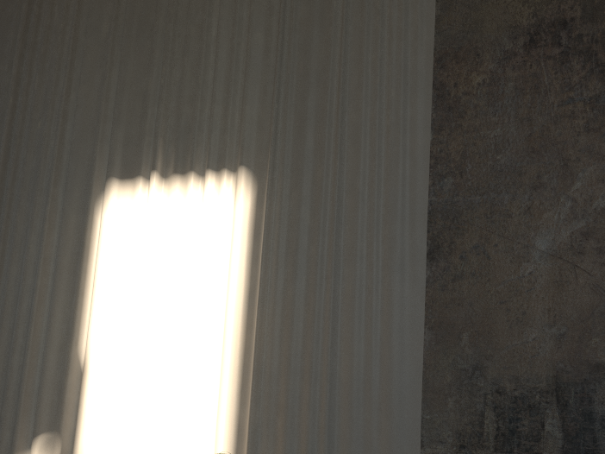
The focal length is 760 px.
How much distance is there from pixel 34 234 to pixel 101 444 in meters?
2.66

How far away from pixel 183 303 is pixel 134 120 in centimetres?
231

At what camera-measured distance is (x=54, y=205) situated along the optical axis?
28.7ft

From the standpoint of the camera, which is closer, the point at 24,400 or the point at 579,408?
the point at 579,408

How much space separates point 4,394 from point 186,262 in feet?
8.39

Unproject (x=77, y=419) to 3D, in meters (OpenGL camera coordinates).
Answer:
(-2.36, -1.99, -7.63)

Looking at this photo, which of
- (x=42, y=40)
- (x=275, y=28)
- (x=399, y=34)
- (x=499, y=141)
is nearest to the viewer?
(x=499, y=141)

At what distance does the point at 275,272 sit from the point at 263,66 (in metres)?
2.32

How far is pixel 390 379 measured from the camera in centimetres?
680

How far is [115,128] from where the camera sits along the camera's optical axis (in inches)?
344

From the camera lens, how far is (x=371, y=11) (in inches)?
324

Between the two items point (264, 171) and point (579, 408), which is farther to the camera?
point (264, 171)

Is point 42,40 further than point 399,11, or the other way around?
point 42,40

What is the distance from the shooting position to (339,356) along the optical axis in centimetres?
707

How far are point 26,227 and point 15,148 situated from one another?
1020 millimetres

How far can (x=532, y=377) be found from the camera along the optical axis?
6624mm

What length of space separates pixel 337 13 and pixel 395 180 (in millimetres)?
2015

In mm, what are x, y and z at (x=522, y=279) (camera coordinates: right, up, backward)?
(1972, -478, -6952)

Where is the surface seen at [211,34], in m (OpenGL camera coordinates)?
(-1.02, 2.11, -8.83)

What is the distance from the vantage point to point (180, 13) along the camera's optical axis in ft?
29.8

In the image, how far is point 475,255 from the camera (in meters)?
7.16

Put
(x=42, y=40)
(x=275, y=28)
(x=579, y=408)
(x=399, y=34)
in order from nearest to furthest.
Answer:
(x=579, y=408), (x=399, y=34), (x=275, y=28), (x=42, y=40)

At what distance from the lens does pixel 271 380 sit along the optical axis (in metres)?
7.17
